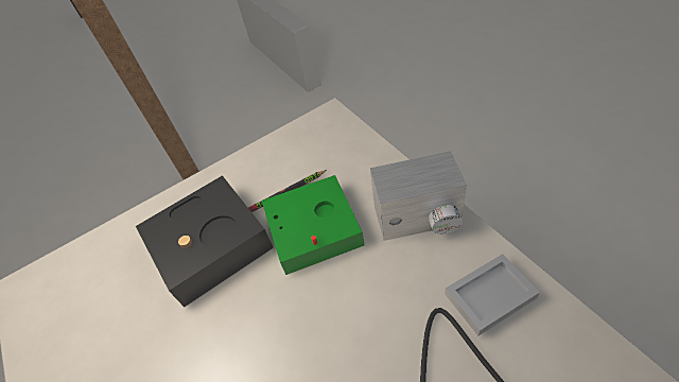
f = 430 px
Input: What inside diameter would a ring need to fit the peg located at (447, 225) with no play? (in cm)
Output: 4
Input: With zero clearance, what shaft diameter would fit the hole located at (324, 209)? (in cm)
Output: 3
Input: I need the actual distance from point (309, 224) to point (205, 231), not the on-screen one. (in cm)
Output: 14
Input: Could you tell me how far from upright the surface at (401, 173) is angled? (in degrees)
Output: 90
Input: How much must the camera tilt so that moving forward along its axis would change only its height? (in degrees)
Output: 40
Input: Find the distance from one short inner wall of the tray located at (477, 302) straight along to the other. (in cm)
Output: 7
